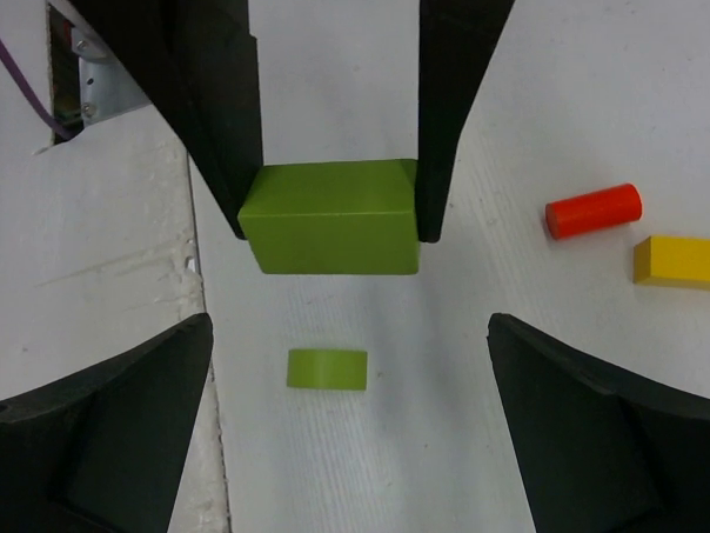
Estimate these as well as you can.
Depth relative to the camera, the yellow bar located at (x=668, y=261) vs the lime green block located at (x=326, y=218): closer or farther?
A: closer B: farther
B

Looking at this image, is the yellow bar located at (x=668, y=261) placed to the right or the left of the lime green block located at (x=326, y=218)?
A: right B: left
A

Name the object, the lime green bar located at (x=317, y=368) or the red cylinder, that is farther from the gripper's fingertips.
A: the red cylinder B: the lime green bar
A

in the picture, is the lime green bar located at (x=317, y=368) down or up relative to the yellow bar located at (x=668, y=261)?
A: down B: up
A

In screen terms, is the lime green block located at (x=326, y=218) up or down from the lime green bar located at (x=317, y=368)?
A: down B: up
B

